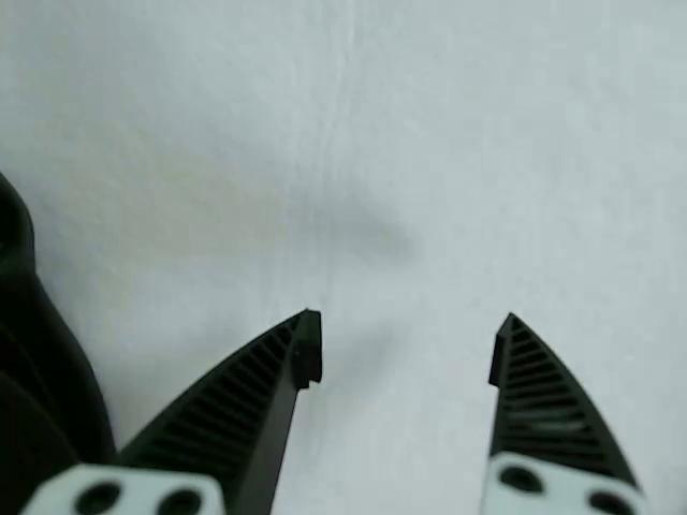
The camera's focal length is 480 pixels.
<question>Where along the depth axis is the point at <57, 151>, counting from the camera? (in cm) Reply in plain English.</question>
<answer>From the viewpoint of this photo, the point at <57, 151> is 15.7 cm away.</answer>
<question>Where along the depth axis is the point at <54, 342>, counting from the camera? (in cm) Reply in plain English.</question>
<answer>From the viewpoint of this photo, the point at <54, 342> is 15.7 cm away.</answer>
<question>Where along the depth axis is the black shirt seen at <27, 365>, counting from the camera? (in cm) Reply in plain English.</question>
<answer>From the viewpoint of this photo, the black shirt seen at <27, 365> is 15.4 cm away.</answer>
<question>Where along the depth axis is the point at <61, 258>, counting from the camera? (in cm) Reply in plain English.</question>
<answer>From the viewpoint of this photo, the point at <61, 258> is 16.0 cm away.</answer>
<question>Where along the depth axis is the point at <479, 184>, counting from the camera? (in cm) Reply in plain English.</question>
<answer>From the viewpoint of this photo, the point at <479, 184> is 15.5 cm away.</answer>
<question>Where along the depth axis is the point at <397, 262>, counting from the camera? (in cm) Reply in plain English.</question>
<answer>From the viewpoint of this photo, the point at <397, 262> is 15.8 cm away.</answer>
